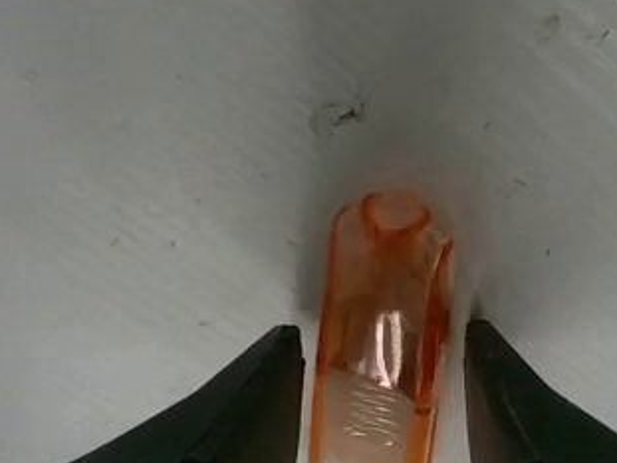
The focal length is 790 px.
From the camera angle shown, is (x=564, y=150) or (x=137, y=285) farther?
(x=137, y=285)

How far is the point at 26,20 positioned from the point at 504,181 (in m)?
0.078

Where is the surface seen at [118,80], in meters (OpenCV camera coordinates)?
(-0.030, -0.024, 0.129)

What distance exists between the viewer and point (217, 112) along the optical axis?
0.129 meters

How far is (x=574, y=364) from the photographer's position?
14.8cm

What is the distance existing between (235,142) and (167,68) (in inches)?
0.62

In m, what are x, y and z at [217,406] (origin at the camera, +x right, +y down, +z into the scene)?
(-0.011, 0.022, 0.103)

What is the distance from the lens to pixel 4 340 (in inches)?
7.17

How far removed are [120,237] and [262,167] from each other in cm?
3.5

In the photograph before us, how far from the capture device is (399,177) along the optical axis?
0.129 meters

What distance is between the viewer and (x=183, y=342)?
16.9 cm

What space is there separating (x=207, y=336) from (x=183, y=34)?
0.069m

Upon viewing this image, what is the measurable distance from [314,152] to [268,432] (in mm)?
45

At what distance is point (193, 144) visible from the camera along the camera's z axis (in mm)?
134

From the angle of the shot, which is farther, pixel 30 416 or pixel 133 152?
pixel 30 416

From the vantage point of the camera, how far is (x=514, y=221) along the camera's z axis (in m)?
0.129

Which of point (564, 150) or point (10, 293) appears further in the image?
point (10, 293)

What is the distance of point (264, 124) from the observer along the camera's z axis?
0.420ft

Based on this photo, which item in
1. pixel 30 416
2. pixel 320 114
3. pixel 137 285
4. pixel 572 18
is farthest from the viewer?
pixel 30 416

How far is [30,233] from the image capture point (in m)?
0.157

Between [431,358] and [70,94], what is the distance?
0.075 metres

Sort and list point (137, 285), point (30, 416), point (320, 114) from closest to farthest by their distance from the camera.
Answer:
point (320, 114) → point (137, 285) → point (30, 416)

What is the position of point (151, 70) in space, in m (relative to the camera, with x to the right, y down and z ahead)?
(-0.024, -0.025, 0.126)
